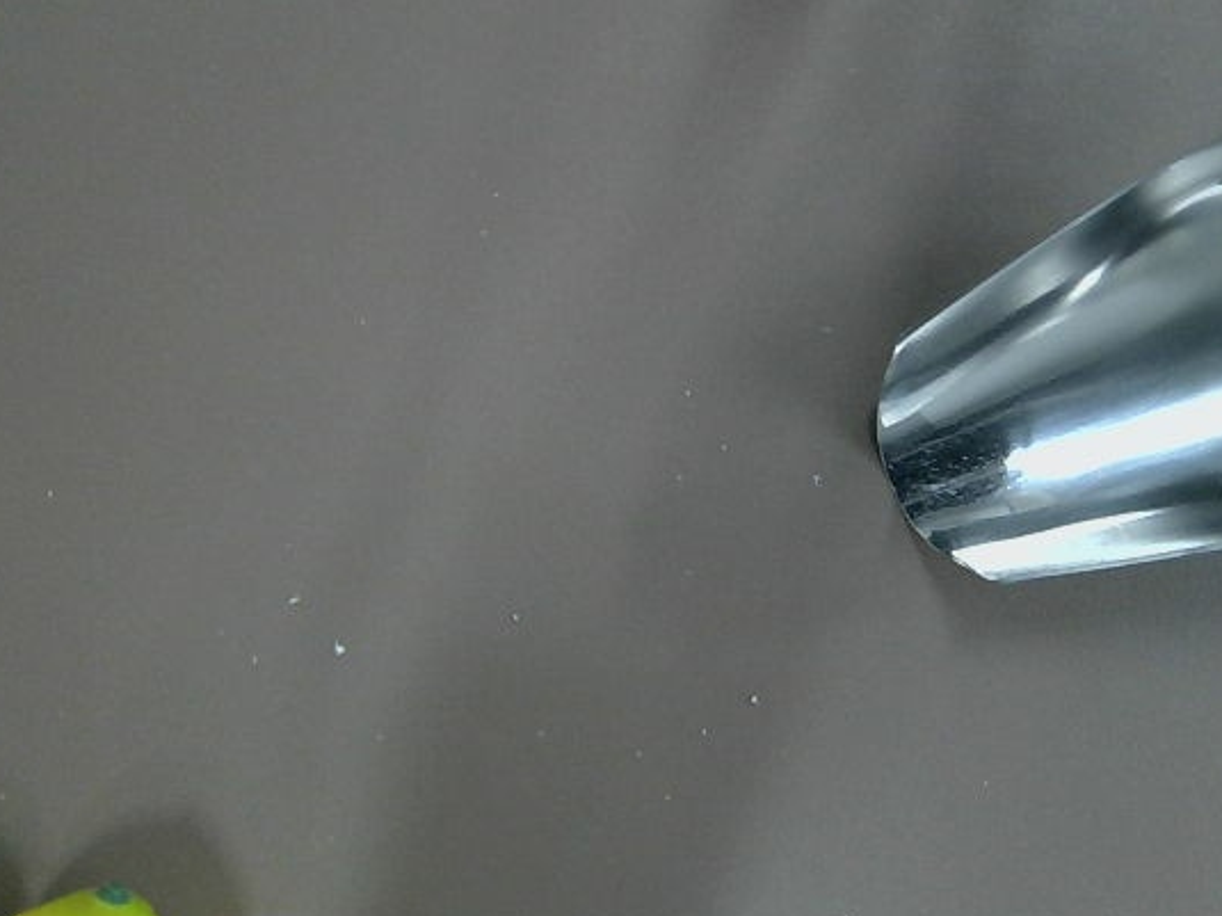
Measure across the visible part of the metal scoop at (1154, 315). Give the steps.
True span ≈ 9.6 cm
Edges: (1134, 186), (1192, 552)
Apparent span = sqrt((1192 - 1134)^2 + (552 - 186)^2) = 371 px
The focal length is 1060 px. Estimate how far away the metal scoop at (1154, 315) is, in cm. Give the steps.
Depth = focal length * true span / apparent span = 1060 * 9.6 / 371 = 27.4 cm
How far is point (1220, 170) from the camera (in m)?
0.271
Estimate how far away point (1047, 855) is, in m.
0.280
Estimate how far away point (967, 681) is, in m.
0.287
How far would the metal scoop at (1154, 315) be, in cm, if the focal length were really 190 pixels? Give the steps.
Depth = focal length * true span / apparent span = 190 * 9.6 / 371 = 4.9 cm
